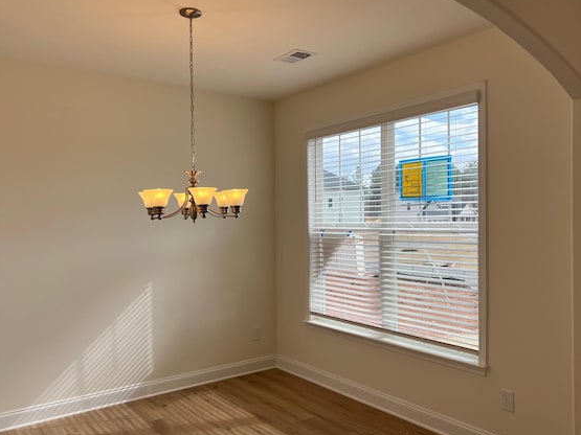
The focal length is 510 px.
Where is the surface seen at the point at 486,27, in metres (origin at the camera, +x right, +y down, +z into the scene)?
(1.23, -1.19, 3.15)

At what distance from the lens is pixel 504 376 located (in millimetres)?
3126

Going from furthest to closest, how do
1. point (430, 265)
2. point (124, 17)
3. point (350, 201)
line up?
point (350, 201) > point (430, 265) > point (124, 17)

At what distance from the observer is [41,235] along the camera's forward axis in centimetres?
387

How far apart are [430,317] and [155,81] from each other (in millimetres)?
2967

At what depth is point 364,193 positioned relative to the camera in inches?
163

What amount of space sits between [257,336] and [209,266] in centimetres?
89

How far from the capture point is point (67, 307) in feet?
13.0

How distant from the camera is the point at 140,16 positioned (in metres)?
2.95

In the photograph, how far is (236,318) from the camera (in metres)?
4.89

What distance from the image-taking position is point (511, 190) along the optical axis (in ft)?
10.1

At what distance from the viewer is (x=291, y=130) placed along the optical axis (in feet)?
16.1

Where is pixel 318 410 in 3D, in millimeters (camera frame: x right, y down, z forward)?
(223, 1521, 3967)

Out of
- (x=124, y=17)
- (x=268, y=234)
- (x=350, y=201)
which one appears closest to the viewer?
(x=124, y=17)

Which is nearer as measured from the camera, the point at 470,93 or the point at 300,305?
the point at 470,93

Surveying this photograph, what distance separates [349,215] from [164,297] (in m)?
1.77

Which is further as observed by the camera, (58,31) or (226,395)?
(226,395)

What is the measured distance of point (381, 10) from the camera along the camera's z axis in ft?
9.46

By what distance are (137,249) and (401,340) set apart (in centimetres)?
230

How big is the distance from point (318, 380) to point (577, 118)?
3157 millimetres

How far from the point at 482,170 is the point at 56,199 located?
3122 millimetres

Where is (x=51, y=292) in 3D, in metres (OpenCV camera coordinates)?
(-1.83, 0.57, 3.90)

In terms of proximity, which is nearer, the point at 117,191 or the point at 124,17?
the point at 124,17
